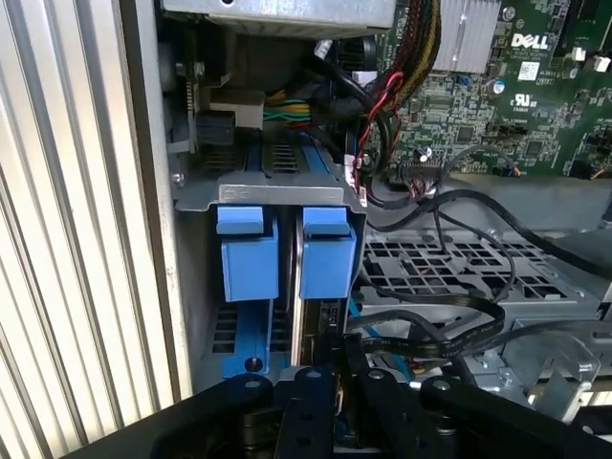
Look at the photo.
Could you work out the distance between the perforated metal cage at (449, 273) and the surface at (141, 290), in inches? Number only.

8.7

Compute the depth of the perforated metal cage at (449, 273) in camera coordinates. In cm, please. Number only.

27.8

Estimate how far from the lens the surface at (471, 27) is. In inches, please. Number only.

9.5

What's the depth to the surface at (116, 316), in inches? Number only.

5.2

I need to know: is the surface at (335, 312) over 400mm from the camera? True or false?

False.

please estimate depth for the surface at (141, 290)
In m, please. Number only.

0.128

